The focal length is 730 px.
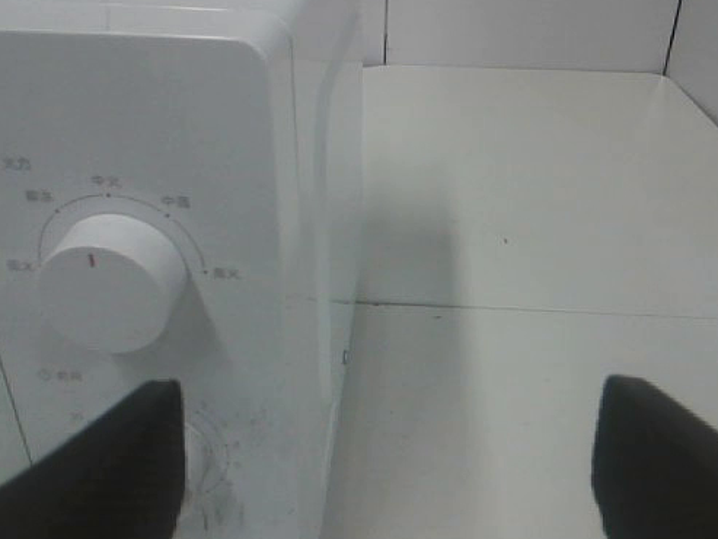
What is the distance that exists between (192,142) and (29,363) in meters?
0.099

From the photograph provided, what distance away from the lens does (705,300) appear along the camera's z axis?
0.528 metres

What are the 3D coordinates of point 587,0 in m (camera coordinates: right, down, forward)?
(0.299, -0.351, 0.932)

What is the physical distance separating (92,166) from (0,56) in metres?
0.034

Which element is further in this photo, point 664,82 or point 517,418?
point 664,82

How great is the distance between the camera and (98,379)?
241mm

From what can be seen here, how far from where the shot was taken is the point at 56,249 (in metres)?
0.200

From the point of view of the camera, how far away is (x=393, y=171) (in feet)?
2.324

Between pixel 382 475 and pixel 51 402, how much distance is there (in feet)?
0.633

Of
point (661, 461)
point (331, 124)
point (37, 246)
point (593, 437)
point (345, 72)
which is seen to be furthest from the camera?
point (593, 437)

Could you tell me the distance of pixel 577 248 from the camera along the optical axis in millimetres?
587

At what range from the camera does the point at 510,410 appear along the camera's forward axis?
43.2cm

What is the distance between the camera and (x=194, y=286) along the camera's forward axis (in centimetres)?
21.8

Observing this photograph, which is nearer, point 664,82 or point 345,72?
point 345,72

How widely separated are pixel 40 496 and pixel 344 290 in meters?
0.330

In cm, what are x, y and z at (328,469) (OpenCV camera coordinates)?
(-1.5, 10.1, 37.3)

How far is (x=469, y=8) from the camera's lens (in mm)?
943

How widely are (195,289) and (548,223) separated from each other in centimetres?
45.8

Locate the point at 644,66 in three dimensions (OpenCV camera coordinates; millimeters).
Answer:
(389, -277, 974)

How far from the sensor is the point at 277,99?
0.193 m

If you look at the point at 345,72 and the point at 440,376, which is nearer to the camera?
the point at 345,72

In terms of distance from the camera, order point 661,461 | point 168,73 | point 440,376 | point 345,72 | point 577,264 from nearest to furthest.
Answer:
point 661,461, point 168,73, point 345,72, point 440,376, point 577,264

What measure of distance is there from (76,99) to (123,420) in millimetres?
117
